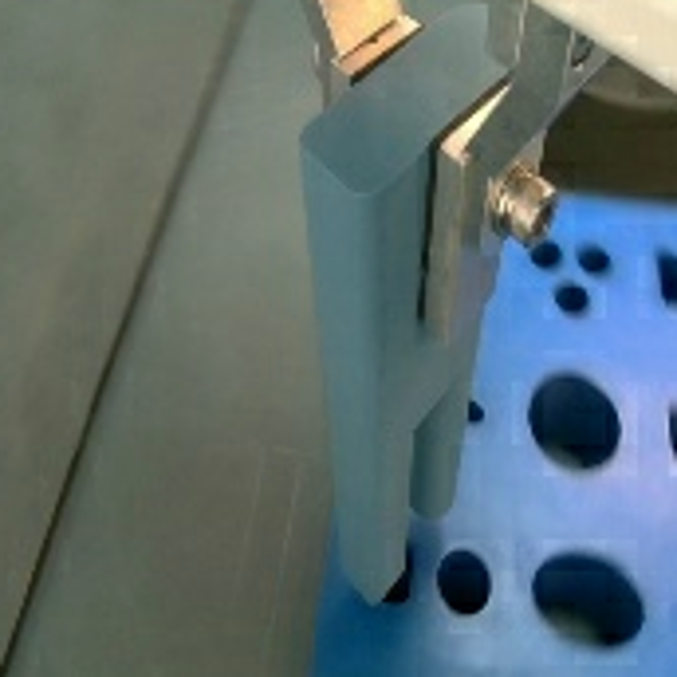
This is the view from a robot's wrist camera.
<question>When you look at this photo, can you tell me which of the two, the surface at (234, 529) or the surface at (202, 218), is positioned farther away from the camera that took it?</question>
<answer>surface at (202, 218)</answer>
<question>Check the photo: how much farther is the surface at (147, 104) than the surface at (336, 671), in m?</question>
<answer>0.210</answer>
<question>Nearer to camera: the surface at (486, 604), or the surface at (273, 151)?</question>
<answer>surface at (486, 604)</answer>
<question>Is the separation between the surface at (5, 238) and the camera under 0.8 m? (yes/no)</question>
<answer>Yes.</answer>
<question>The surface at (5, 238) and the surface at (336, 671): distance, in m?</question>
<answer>0.250</answer>
